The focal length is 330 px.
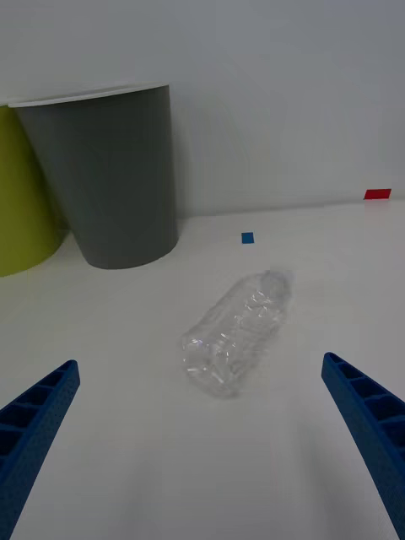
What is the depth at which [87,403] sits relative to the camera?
0.29 meters

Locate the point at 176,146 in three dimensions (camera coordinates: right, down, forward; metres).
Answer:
(-0.038, -0.213, 0.560)

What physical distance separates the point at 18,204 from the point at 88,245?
4.42 inches

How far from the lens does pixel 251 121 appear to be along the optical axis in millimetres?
534

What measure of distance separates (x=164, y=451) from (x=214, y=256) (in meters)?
0.29

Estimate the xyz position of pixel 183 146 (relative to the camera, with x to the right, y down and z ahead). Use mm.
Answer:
(-26, -213, 560)

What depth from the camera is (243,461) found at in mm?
237

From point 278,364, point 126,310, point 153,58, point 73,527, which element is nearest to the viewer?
point 73,527

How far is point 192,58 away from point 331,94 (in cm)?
21.9

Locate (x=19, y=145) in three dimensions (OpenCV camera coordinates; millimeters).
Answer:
(-242, -172, 444)

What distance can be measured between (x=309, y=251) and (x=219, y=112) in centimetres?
26.3

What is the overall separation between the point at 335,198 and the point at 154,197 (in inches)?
13.55

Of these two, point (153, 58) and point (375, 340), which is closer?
point (375, 340)

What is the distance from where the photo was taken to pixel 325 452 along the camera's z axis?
0.24 metres

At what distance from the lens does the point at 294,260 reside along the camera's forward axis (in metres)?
0.46

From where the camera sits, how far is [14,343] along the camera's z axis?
1.212 feet

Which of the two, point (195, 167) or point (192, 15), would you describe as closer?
point (192, 15)

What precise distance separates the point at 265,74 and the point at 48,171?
1.137 feet

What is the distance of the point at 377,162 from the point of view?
0.56 meters

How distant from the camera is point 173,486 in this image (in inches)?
8.98

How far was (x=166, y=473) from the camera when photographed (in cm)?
23.6

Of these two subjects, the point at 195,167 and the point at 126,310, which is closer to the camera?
the point at 126,310

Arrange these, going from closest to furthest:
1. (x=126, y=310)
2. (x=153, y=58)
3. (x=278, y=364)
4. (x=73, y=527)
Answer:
1. (x=73, y=527)
2. (x=278, y=364)
3. (x=126, y=310)
4. (x=153, y=58)
